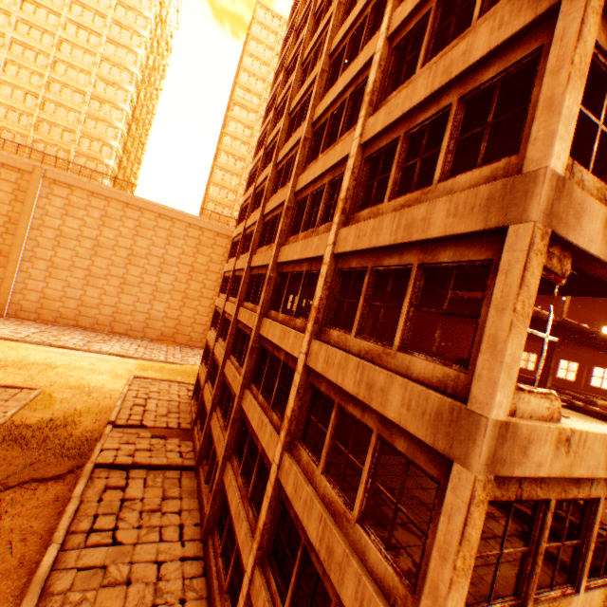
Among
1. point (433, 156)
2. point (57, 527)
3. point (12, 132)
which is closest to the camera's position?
point (433, 156)

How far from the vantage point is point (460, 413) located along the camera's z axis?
149 inches

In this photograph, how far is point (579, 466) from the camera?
4.29 meters

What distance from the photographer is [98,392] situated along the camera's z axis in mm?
24422

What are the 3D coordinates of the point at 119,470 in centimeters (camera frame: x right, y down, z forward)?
(-931, 849, 1540)

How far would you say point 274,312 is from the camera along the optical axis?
1174 centimetres

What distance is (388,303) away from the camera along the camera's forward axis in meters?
20.9

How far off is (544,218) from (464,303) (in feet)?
35.2

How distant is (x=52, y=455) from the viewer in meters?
15.8

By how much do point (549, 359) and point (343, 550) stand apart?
1648cm

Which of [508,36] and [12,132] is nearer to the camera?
[508,36]

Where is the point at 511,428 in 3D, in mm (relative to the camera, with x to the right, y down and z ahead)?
(2497, 1496, 3641)

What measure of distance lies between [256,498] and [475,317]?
1004 centimetres

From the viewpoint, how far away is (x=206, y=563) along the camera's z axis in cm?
1162

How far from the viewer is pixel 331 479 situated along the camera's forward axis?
619cm

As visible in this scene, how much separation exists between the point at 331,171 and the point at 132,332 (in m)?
41.1

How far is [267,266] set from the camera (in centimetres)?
1424

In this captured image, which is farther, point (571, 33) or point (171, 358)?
point (171, 358)

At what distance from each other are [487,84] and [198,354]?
4226 centimetres

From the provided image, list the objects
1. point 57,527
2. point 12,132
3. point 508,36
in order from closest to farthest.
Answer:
1. point 508,36
2. point 57,527
3. point 12,132

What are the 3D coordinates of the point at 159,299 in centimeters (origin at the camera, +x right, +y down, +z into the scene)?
(-2028, -60, 4284)

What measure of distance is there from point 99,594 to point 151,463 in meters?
7.04

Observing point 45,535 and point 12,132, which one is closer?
point 45,535
